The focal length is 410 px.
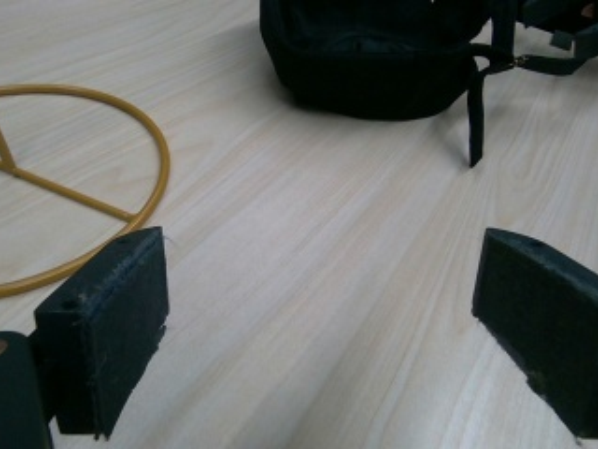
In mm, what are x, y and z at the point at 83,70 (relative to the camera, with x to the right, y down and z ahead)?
(-151, -108, 278)

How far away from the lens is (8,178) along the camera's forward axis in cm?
20.2

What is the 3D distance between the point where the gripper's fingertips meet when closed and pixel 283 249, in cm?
8.6

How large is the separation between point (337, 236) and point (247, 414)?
97 mm

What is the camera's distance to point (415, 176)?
0.252 meters

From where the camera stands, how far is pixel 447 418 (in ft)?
0.512

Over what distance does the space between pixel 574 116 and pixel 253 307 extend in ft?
1.037

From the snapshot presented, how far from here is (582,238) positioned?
0.778 feet

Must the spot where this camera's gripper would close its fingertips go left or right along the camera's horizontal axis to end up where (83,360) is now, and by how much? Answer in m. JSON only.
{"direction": "left", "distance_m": 0.040}

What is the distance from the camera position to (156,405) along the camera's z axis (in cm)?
14.3

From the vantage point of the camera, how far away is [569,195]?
262mm

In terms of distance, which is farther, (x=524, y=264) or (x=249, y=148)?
(x=249, y=148)

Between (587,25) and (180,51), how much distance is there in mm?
419

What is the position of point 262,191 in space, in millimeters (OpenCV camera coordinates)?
(-20, -18, 223)

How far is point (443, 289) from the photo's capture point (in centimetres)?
19.7

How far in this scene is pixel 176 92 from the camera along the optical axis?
27.6 centimetres

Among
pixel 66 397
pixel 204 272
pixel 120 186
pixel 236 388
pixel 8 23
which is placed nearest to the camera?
pixel 66 397

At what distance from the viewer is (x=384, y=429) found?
150 mm

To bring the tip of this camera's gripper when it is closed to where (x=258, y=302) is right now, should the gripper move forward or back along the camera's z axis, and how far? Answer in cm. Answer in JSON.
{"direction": "forward", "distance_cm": 6.3}

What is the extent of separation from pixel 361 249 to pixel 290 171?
6.5cm

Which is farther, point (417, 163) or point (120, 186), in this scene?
point (417, 163)

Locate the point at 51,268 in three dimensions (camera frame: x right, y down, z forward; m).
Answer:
(-0.108, 0.019, 0.172)

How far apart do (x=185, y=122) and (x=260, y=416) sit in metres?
0.182

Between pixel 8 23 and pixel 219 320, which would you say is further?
pixel 8 23

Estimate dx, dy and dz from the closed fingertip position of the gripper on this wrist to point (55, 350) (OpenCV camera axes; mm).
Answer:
(-45, 13, -51)

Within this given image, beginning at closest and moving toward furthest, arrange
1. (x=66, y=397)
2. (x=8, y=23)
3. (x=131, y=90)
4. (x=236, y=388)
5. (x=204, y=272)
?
(x=66, y=397), (x=236, y=388), (x=204, y=272), (x=131, y=90), (x=8, y=23)

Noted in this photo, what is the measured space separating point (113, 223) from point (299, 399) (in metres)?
0.119
